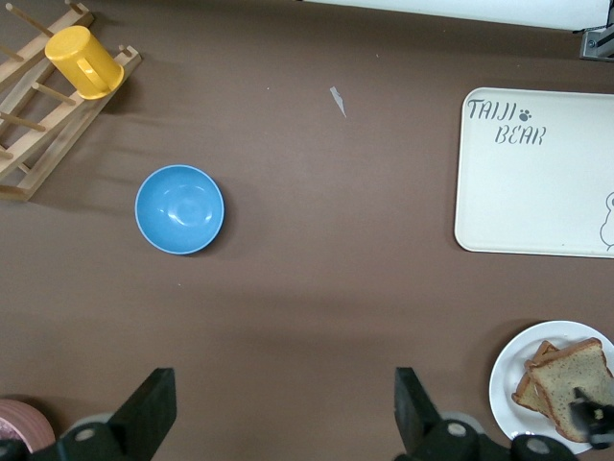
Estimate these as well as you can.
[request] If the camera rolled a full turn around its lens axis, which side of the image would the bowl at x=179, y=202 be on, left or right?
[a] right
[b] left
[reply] [b] left
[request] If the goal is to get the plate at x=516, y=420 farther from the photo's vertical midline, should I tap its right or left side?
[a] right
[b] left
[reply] [b] left
